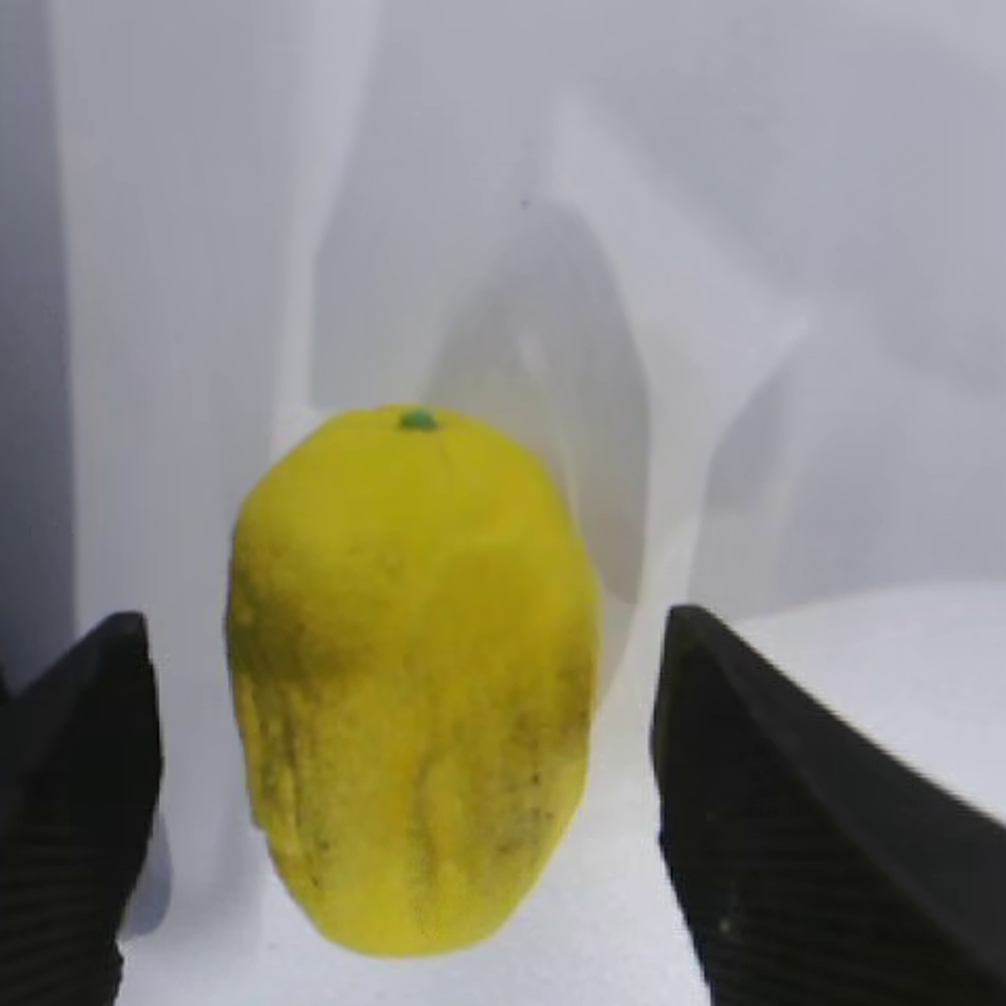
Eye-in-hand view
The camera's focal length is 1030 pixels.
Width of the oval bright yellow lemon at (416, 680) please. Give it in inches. 1.8 inches
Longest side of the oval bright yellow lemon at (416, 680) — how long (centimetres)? 6.7 centimetres
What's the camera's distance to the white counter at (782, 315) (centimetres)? 12.3 centimetres
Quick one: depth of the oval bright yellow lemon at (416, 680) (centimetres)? 11.7 centimetres
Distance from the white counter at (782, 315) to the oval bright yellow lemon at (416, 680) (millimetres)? 61 millimetres
